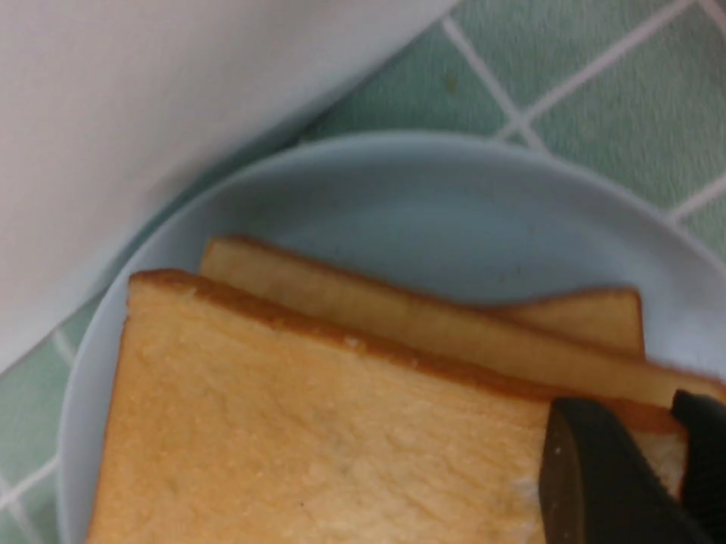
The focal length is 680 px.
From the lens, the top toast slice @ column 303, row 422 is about 0.13 m away.
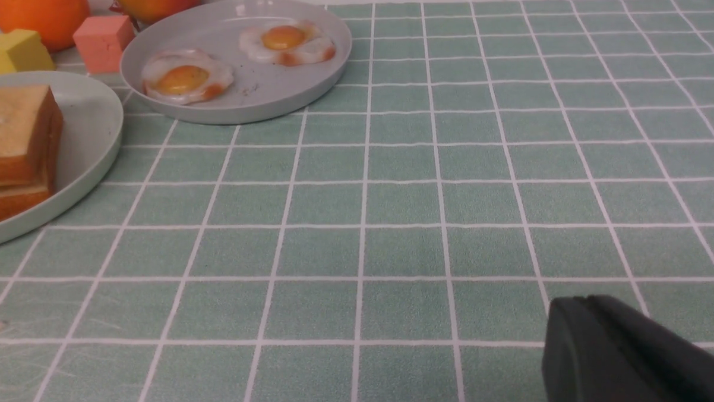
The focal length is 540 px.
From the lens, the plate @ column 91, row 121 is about 0.40 m away.
